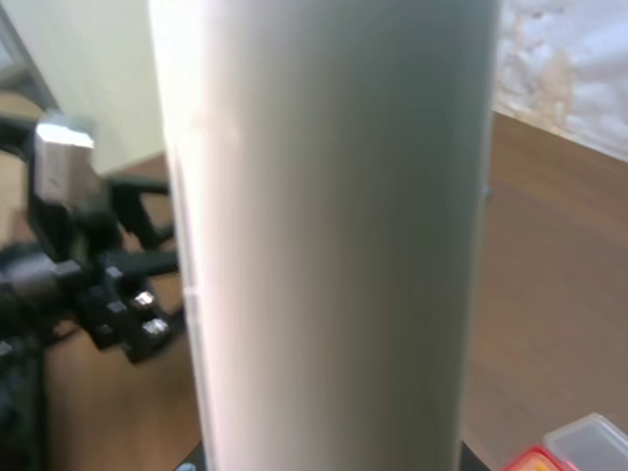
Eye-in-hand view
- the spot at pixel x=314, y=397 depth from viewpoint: 51 mm
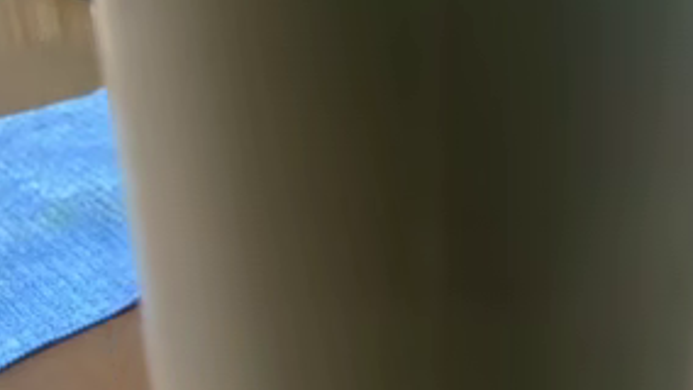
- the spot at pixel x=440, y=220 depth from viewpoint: 54 mm
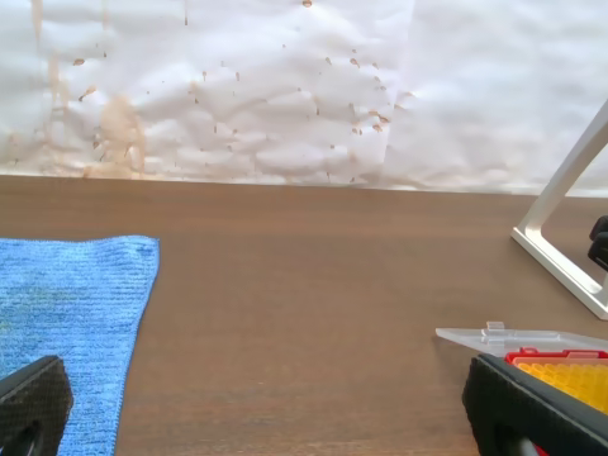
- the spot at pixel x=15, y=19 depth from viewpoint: 436 mm
